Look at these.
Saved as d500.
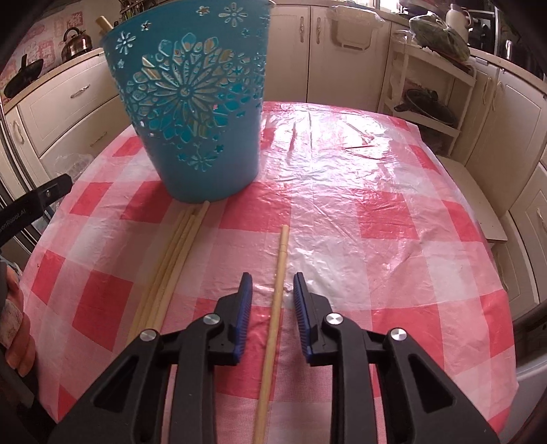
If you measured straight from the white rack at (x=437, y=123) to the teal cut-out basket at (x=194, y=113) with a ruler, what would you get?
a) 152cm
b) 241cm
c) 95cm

c

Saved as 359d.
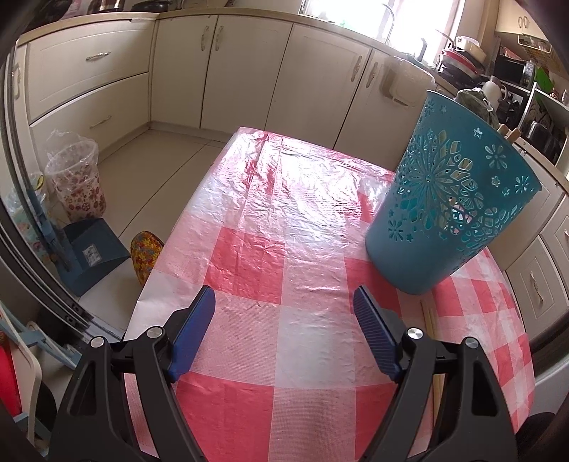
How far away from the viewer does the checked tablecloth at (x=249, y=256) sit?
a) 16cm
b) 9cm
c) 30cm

a

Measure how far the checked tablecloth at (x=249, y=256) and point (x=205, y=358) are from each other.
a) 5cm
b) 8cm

b

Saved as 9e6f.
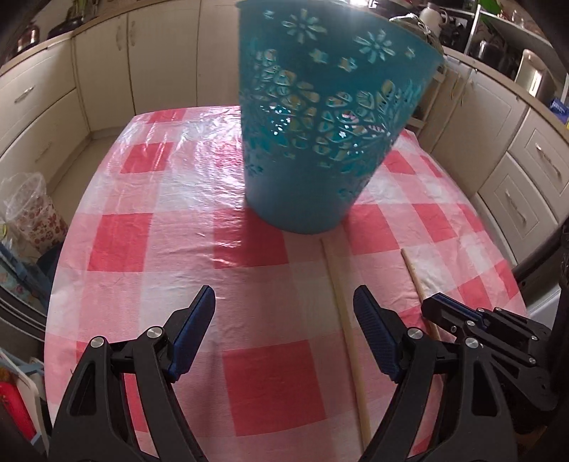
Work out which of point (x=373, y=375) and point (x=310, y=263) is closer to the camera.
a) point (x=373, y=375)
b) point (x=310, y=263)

a

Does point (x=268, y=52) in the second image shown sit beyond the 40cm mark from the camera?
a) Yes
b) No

a

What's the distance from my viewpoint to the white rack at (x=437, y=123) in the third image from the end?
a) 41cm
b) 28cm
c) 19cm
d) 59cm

d

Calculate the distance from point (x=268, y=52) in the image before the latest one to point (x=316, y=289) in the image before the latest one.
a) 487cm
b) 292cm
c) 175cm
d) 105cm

d

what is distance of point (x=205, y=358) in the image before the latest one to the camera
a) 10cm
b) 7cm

a

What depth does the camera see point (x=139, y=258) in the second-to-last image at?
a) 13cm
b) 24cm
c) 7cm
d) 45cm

d

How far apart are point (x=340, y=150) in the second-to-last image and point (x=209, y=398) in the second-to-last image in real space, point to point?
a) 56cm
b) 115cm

b

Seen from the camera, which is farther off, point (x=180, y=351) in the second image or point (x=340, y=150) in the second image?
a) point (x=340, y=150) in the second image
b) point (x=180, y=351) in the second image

a

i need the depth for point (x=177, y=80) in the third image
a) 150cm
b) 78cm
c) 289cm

b

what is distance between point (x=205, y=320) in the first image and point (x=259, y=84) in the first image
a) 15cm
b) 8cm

a

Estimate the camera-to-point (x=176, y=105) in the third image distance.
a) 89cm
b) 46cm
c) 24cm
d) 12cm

a

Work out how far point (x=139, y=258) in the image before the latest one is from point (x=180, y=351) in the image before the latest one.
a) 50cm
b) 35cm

a

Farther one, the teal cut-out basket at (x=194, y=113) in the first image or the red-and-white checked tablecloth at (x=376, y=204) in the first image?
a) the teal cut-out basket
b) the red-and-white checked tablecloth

b

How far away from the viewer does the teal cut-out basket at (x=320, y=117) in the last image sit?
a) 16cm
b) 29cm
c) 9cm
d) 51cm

c

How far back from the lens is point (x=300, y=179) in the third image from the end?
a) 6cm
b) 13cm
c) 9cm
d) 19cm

d

